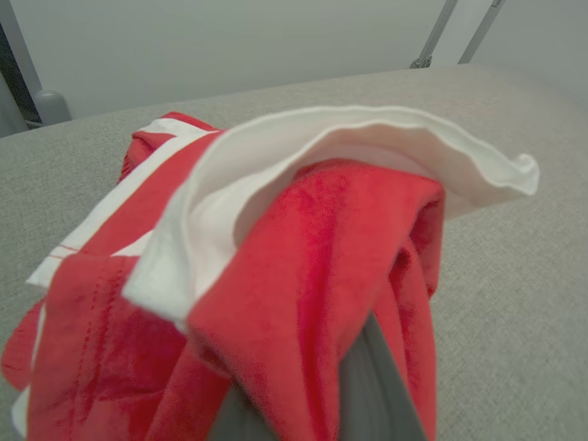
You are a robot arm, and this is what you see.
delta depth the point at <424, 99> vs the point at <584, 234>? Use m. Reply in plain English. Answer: The point at <424, 99> sits 0.133 m further back.
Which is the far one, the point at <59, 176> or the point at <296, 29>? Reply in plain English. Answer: That would be the point at <296, 29>.
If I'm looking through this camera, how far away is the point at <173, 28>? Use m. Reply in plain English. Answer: I'd say 0.493 m.
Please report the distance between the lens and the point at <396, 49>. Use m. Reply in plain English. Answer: Looks like 0.874 m.
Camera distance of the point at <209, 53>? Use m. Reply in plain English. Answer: The camera is 0.560 m from the point at <209, 53>.
